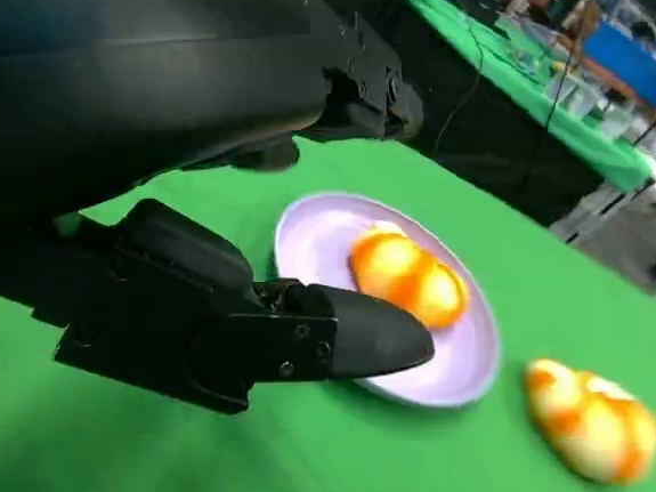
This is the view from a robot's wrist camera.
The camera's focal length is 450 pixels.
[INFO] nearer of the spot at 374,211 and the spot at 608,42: spot at 374,211
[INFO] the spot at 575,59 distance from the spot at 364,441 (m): 1.108
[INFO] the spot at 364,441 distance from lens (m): 0.265
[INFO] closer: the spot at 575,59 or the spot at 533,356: spot at 533,356
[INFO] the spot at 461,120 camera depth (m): 0.984
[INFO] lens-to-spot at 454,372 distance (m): 0.331
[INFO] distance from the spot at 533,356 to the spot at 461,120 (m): 0.696
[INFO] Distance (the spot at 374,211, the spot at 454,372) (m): 0.155
